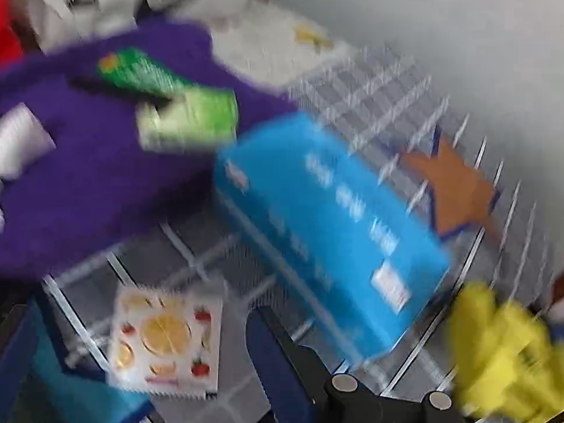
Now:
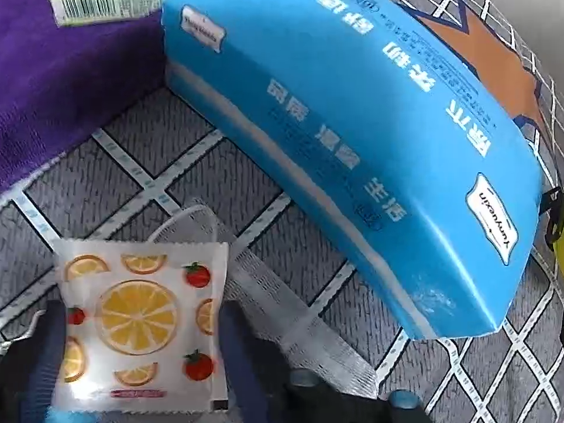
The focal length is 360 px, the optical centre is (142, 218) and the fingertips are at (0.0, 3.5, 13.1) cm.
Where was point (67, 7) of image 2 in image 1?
[150, 139]
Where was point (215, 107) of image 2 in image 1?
[238, 220]
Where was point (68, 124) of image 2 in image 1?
[149, 219]
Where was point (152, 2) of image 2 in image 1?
[206, 145]
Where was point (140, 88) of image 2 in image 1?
[193, 201]
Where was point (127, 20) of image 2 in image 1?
[189, 156]
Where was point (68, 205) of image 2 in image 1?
[142, 266]
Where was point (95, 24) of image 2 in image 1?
[168, 155]
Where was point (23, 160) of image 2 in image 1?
[118, 236]
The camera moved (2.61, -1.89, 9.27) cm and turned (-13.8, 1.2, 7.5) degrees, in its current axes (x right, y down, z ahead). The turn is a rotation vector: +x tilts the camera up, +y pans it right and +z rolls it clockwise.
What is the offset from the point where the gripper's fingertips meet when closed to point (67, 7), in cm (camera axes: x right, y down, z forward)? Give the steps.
In image 1: (150, 139)
Lens distortion: too large to triangulate
Estimated depth ≈ 15.6 cm
Right of the camera ≈ -3.8 cm
Down from the camera ≈ -10.6 cm
From the fingertips = (right, down, depth) − fingertips = (-3.8, -10.6, 15.6) − (0.0, 3.5, 13.1) = (-3.8, -14.1, 2.5) cm
Between the fingers? no
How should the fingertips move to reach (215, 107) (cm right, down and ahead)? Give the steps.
In image 1: (238, 220)
Lens distortion: too large to triangulate
Estimated depth ≈ 13.6 cm
Right of the camera ≈ 2.9 cm
Down from the camera ≈ -4.4 cm
From the fingertips = (right, down, depth) − fingertips = (2.9, -4.4, 13.6) − (0.0, 3.5, 13.1) = (2.9, -7.9, 0.5) cm
Between the fingers? no
